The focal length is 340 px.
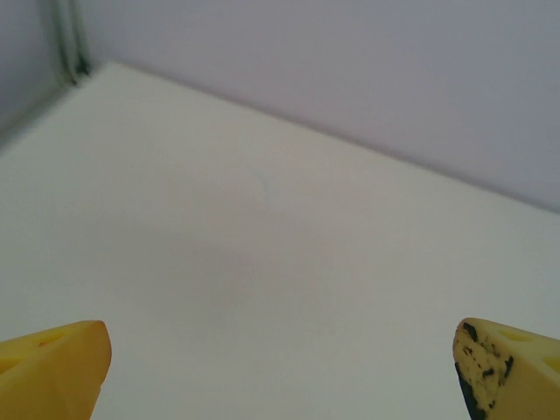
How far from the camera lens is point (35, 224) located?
289mm

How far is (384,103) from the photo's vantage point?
43.5cm

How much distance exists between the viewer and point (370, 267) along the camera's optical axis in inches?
13.83

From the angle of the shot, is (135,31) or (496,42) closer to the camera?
(496,42)

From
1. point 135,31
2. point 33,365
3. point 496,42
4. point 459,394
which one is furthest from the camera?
point 135,31

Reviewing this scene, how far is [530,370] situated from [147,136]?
1.287 ft

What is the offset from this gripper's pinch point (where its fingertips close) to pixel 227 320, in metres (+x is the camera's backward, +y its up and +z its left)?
(-0.187, -0.056, 0.042)

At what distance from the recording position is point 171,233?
1.043 feet

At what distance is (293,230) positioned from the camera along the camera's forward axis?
356mm

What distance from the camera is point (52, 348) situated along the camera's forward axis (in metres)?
0.074

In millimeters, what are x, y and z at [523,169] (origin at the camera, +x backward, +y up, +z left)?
(-467, 56, -339)

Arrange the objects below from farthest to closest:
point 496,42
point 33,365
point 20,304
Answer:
point 496,42 > point 20,304 > point 33,365

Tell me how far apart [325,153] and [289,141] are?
5.1 cm

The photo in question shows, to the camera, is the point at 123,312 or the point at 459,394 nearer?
the point at 123,312

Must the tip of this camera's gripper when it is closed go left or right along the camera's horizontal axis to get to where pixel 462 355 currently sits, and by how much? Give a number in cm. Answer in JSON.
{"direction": "right", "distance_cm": 4.7}

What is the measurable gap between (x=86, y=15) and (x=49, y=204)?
10.48 inches

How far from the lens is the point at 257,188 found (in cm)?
38.1

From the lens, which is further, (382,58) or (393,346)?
(382,58)

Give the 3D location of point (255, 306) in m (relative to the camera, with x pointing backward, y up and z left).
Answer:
(-0.294, -0.083, 0.018)

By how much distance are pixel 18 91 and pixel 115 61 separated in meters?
0.121

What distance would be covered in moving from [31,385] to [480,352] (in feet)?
0.323

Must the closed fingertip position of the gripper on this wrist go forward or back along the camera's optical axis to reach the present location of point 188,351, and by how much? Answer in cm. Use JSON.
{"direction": "forward", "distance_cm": 16.5}

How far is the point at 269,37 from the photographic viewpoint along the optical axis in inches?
15.71

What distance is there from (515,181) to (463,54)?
0.218 m

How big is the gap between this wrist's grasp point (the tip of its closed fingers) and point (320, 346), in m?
0.212

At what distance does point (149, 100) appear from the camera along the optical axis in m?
0.428

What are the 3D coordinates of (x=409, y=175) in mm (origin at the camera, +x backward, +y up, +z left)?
(-465, 47, -179)
